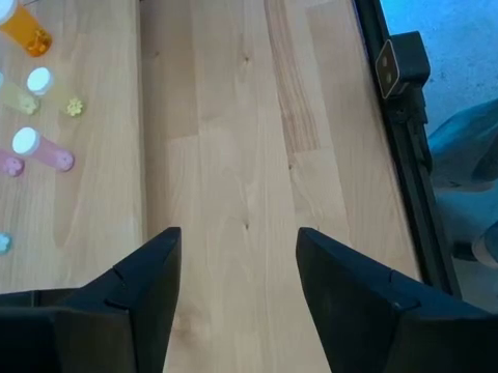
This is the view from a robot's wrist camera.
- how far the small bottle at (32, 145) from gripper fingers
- ~27.4 centimetres.
